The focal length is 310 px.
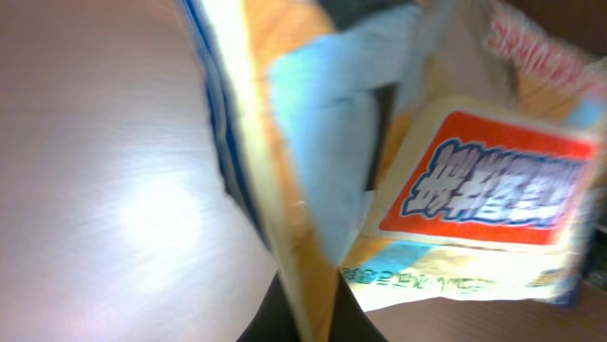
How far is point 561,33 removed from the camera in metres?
0.155

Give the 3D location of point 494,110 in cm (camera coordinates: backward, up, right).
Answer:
(-15.9, 3.1, 10.1)

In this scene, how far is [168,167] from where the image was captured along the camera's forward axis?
0.520 ft

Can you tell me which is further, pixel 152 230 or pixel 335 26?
pixel 152 230

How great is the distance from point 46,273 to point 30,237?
23 mm

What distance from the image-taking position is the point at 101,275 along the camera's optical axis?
0.174 m

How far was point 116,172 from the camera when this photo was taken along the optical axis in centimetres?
15.7

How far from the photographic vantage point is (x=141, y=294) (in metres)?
0.181

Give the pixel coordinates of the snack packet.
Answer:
(474, 180)

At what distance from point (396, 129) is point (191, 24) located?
110 millimetres

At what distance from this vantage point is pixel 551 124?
0.165 metres

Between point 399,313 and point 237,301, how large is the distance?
0.106 meters

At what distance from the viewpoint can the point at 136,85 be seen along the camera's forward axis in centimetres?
14.5

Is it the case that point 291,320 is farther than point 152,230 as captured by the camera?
No

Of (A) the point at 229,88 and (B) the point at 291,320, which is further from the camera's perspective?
(A) the point at 229,88

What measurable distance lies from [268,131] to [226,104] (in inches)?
0.97

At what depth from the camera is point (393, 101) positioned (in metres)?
0.155

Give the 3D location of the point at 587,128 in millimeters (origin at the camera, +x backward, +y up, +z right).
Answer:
(-168, 23, 158)
